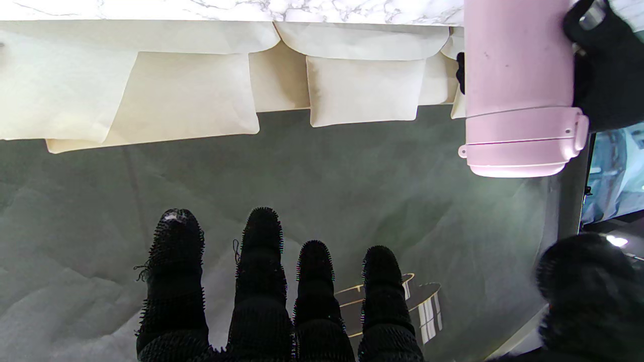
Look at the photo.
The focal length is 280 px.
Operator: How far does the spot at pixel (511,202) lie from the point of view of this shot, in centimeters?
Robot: 101.1 cm
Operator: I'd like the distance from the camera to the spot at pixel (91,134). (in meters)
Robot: 0.422 m
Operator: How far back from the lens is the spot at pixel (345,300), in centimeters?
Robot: 72.8 cm
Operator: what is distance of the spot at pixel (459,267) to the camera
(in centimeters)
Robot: 92.0 cm
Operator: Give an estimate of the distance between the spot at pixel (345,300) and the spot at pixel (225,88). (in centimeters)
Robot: 58.7 cm
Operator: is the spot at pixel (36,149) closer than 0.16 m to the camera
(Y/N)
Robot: N
